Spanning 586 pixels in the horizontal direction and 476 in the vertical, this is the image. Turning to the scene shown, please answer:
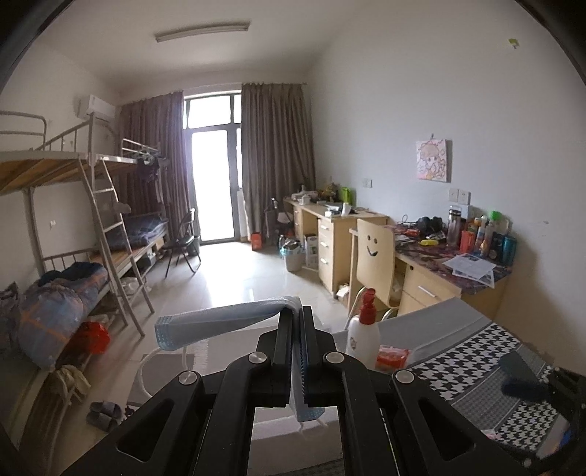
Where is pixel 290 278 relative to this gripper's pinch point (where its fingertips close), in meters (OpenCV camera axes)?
(-0.052, 0.223, 2.329)

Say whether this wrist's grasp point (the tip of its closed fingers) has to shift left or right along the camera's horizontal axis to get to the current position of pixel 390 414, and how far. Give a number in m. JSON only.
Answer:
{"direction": "right", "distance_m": 0.033}

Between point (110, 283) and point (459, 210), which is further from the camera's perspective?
point (110, 283)

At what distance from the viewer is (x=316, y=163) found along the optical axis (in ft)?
11.063

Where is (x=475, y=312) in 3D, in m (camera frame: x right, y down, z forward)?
(0.545, 0.172, 0.503)

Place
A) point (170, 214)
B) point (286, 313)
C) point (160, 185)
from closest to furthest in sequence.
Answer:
point (286, 313)
point (160, 185)
point (170, 214)

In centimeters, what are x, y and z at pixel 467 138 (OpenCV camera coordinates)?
(103.0, -69.6, 91.9)

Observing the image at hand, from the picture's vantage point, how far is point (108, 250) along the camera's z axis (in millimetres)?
1180

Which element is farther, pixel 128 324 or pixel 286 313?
pixel 128 324

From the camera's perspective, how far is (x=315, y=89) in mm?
2842

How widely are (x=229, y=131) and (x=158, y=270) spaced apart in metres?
2.414

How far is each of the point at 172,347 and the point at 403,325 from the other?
0.539m

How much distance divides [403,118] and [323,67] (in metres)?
1.994

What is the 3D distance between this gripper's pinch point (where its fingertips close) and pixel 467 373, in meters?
0.457

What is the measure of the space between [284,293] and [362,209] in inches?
46.91

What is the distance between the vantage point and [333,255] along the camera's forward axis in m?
1.877

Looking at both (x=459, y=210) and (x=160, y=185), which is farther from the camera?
(x=160, y=185)

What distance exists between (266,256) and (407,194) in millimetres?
2048

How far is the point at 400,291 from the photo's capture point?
41.73 inches

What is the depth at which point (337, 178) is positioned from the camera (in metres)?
2.791

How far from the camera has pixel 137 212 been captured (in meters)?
2.988

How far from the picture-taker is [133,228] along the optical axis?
8.382ft

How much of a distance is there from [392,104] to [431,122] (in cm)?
49.3

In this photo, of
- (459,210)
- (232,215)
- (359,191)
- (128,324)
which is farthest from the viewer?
(232,215)

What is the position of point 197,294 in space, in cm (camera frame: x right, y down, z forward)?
(-99.6, 39.9, 213.7)

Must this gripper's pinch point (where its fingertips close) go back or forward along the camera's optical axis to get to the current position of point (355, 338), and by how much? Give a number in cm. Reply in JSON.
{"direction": "forward", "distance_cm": 19.5}

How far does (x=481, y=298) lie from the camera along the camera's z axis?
635 mm
